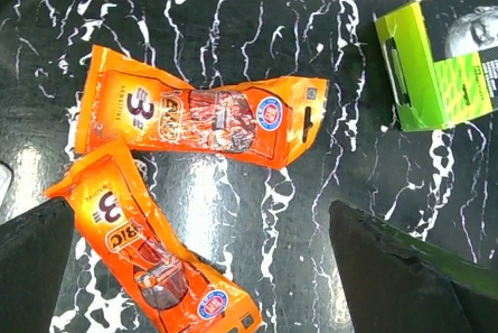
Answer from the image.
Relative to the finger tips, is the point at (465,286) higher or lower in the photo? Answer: lower
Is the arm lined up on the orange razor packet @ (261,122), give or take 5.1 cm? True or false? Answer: false
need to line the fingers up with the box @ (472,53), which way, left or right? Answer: right
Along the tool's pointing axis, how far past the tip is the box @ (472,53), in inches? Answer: 7.7
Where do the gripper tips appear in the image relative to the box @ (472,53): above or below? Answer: below
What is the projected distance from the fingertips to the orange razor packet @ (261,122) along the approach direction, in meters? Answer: 0.143
